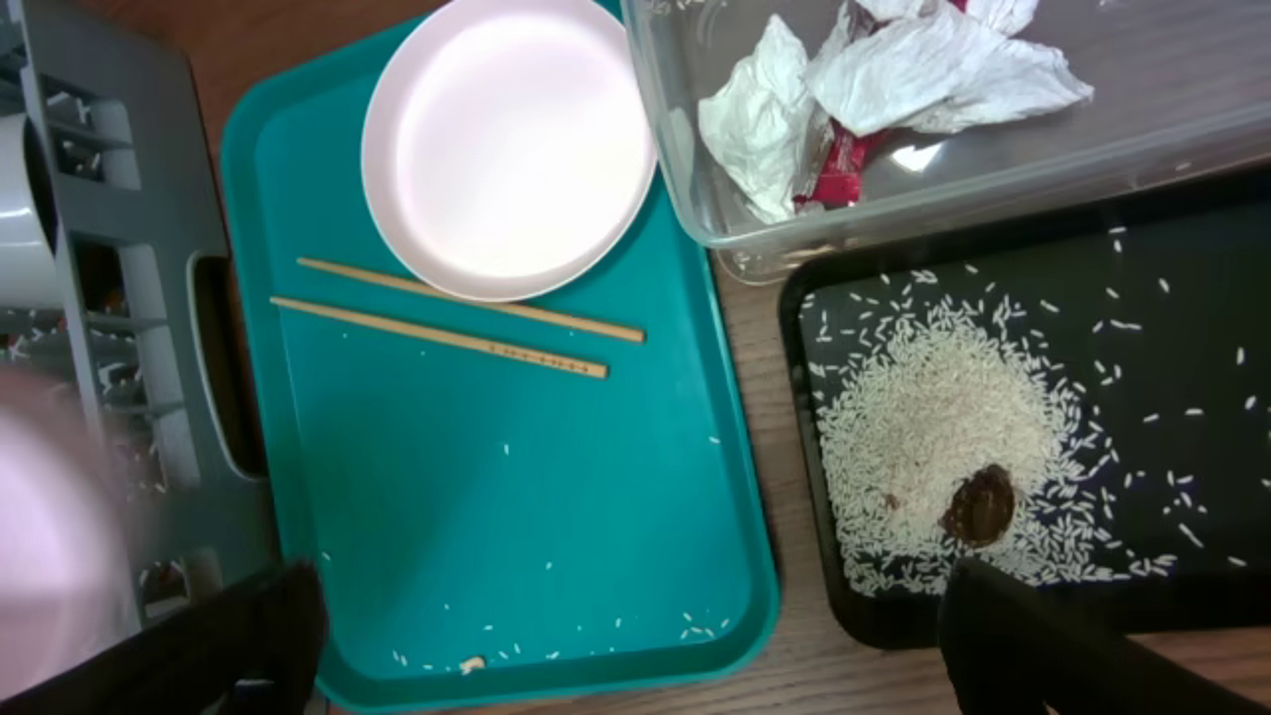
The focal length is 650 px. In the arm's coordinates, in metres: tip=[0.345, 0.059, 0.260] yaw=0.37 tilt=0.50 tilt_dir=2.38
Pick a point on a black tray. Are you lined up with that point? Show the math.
Black tray: at (1198, 225)
Where the gripper would land: (742, 432)
Gap right in the image ≈ 0.212 m
Gap up in the image ≈ 0.102 m
Image right, in the arm's axes = (cos(yaw), sin(yaw)) = (cos(0.37), sin(0.37)) = (0.932, 0.362)
Image up, in the arm's axes = (-sin(yaw), cos(yaw)) = (-0.362, 0.932)
Move = gap right · image right + gap up · image up = 0.212 · (0.932, 0.362) + 0.102 · (-0.362, 0.932) = (0.161, 0.172) m
Target = tip + move = (0.345, 0.059) + (0.161, 0.172) = (0.506, 0.231) m
Distance to move = √(0.161² + 0.172²) = 0.236 m
Lined up (within 0.02 m)? 0.236 ≥ 0.02, so no
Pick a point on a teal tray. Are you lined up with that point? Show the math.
Teal tray: at (519, 507)
Where the gripper would land: (742, 432)
Gap right in the image ≈ -0.132 m
Gap up in the image ≈ -0.050 m
Image right, in the arm's axes = (cos(yaw), sin(yaw)) = (cos(0.37), sin(0.37)) = (0.932, 0.362)
Image up, in the arm's axes = (-sin(yaw), cos(yaw)) = (-0.362, 0.932)
Move = gap right · image right + gap up · image up = -0.132 · (0.932, 0.362) + (-0.050) · (-0.362, 0.932) = (-0.105, -0.094) m
Target = tip + move = (0.345, 0.059) + (-0.105, -0.094) = (0.240, -0.035) m
Distance to move = √((-0.105)² + (-0.094)²) = 0.141 m
Lined up (within 0.02 m)? 0.141 ≥ 0.02, so no
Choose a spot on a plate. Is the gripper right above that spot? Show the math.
Plate: at (509, 159)
Where the gripper would land: (742, 432)
Gap right in the image ≈ -0.140 m
Gap up in the image ≈ 0.161 m
Image right, in the arm's axes = (cos(yaw), sin(yaw)) = (cos(0.37), sin(0.37)) = (0.932, 0.362)
Image up, in the arm's axes = (-sin(yaw), cos(yaw)) = (-0.362, 0.932)
Move = gap right · image right + gap up · image up = -0.140 · (0.932, 0.362) + 0.161 · (-0.362, 0.932) = (-0.189, 0.099) m
Target = tip + move = (0.345, 0.059) + (-0.189, 0.099) = (0.156, 0.158) m
Distance to move = √((-0.189)² + 0.099²) = 0.213 m
Lined up (within 0.02 m)? 0.213 ≥ 0.02, so no
